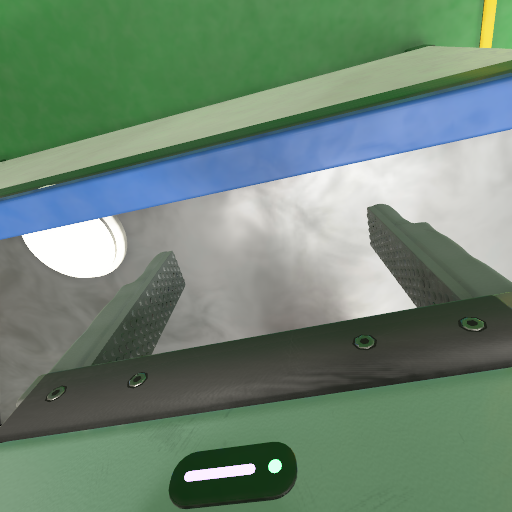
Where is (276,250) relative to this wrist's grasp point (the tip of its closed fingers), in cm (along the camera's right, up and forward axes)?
(1.1, 0.1, 12.5)

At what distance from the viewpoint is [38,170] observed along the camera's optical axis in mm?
723

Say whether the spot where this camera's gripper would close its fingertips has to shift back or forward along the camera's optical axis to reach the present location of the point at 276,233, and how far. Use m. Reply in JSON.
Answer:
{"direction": "forward", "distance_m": 0.115}

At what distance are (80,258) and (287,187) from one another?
8.29 inches

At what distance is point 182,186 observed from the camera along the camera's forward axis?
0.261 meters

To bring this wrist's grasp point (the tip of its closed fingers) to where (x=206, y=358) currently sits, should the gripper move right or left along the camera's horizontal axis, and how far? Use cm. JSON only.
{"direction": "left", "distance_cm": 2.0}

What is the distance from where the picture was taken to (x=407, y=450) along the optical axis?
4.4 cm

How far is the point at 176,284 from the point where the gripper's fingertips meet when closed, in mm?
57

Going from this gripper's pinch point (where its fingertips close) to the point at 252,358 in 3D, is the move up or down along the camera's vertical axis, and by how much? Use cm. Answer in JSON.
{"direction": "down", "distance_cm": 2.7}

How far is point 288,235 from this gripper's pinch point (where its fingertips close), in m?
0.118

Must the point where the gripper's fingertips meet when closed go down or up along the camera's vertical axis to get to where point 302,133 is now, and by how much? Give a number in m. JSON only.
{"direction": "up", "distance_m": 0.084}

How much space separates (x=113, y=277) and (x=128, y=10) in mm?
933

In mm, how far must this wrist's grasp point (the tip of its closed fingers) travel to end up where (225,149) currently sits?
100

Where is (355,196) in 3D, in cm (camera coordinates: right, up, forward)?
(8.5, 5.1, 27.5)

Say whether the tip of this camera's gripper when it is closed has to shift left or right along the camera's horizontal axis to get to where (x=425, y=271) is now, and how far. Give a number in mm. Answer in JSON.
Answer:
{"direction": "right", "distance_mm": 48}

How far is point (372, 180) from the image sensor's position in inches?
10.49

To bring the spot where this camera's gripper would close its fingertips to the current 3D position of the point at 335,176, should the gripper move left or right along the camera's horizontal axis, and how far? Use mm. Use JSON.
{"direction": "right", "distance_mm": 57}

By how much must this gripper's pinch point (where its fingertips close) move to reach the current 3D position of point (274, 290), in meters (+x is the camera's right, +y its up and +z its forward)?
(0.011, -0.041, 0.153)

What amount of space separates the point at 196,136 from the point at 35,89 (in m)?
0.816

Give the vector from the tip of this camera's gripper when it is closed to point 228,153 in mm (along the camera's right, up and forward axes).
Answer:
(-29, 73, 59)
